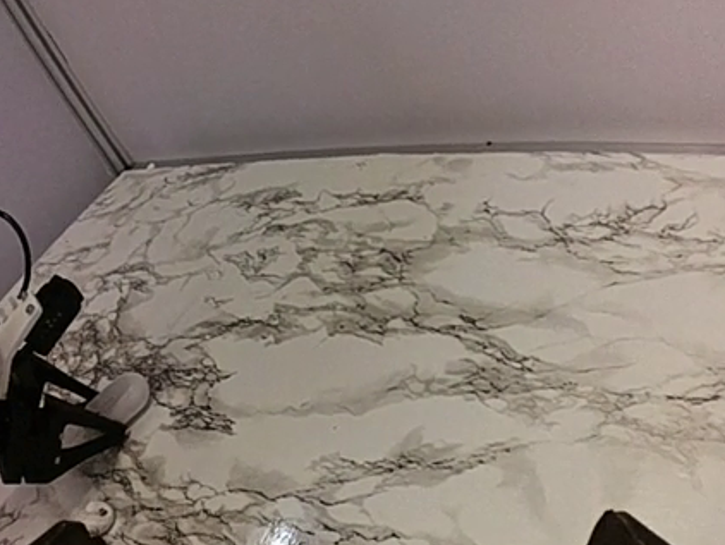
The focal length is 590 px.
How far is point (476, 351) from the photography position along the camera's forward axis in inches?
14.46

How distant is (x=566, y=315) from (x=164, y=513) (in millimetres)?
293

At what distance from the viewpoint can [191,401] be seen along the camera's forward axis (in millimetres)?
434

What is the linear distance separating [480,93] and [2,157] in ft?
2.32

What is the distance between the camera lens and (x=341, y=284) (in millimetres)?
468

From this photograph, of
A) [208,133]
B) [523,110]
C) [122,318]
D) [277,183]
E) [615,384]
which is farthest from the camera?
[208,133]

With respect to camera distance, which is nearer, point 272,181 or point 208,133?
point 272,181

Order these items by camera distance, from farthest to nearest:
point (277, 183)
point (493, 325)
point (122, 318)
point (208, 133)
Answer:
1. point (208, 133)
2. point (277, 183)
3. point (122, 318)
4. point (493, 325)

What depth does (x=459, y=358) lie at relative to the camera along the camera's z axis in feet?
1.21

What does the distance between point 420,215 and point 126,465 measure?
0.31m

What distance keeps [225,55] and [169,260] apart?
0.803 feet

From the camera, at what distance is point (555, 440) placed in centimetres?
30.0

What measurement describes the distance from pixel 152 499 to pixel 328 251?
249 mm

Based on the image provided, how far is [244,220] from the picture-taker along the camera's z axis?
0.61 metres

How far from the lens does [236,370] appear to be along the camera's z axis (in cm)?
44.0

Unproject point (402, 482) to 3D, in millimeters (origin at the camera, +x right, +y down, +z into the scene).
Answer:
(23, 117, 319)

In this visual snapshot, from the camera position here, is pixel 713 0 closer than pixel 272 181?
Yes

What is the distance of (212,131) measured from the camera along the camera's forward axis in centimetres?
76.6

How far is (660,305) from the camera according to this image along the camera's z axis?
332mm

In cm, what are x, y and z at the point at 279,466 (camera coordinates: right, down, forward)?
(-5.2, 12.3, 35.9)

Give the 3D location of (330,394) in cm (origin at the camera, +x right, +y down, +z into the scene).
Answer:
(-2.1, 8.1, 38.8)

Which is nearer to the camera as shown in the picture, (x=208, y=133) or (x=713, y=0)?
(x=713, y=0)

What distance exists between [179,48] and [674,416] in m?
0.66
